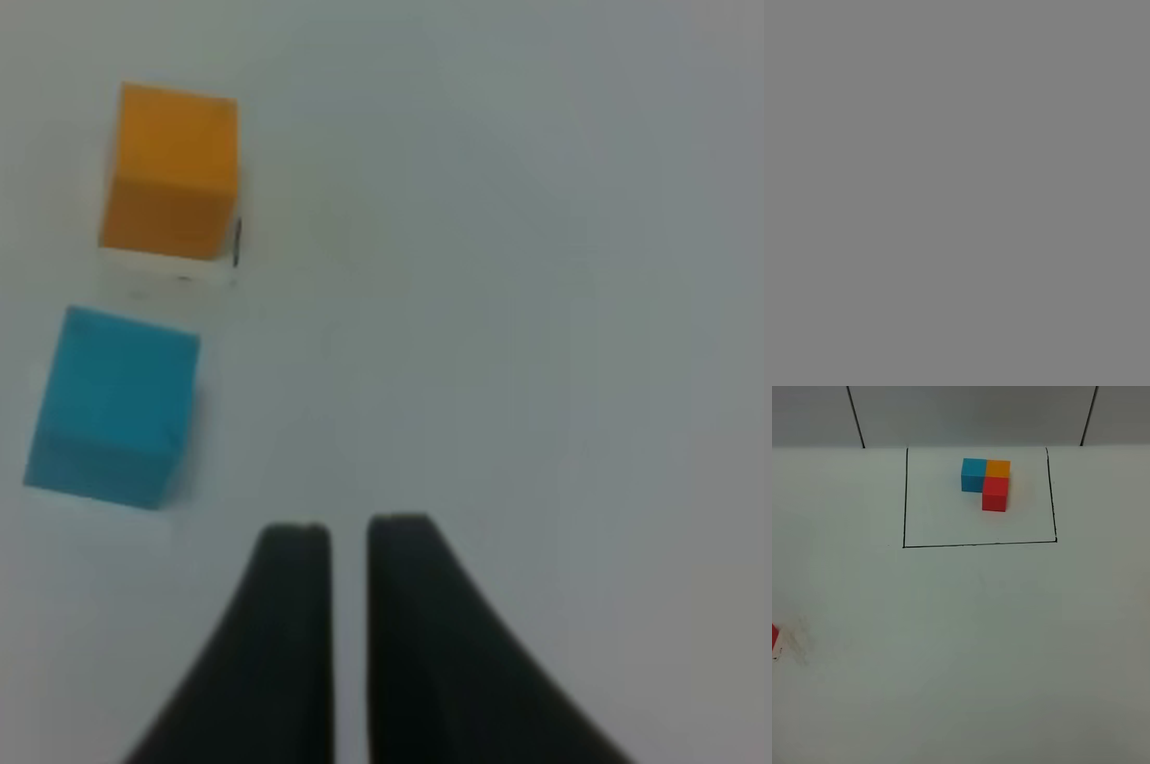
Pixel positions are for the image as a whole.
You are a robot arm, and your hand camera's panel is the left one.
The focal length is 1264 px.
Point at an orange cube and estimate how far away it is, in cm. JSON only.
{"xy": [171, 171], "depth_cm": 40.6}
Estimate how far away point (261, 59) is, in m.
0.513
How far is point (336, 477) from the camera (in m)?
0.408
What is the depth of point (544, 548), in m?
0.415
